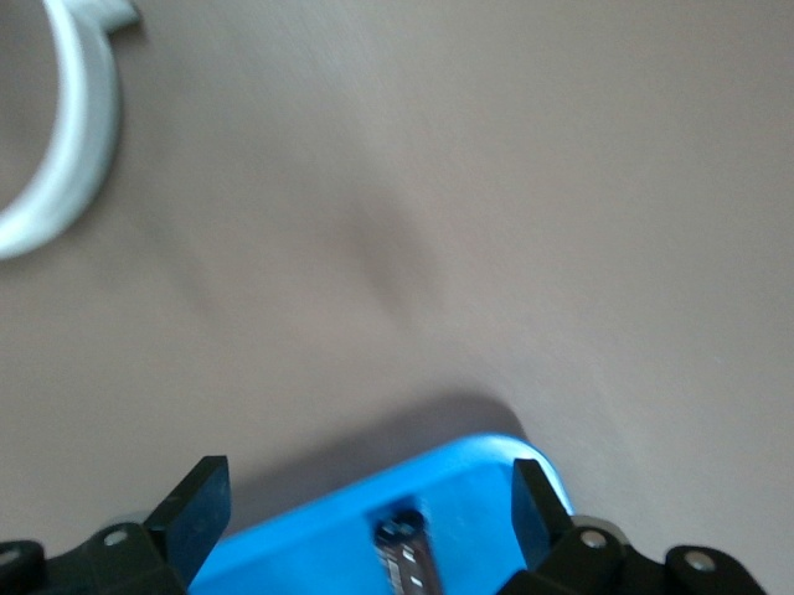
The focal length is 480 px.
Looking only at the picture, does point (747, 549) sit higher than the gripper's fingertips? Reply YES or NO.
NO.

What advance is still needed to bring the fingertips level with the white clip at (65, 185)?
2.2 in.

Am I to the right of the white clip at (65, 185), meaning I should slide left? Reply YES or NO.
YES.

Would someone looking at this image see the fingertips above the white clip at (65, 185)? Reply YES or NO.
NO.

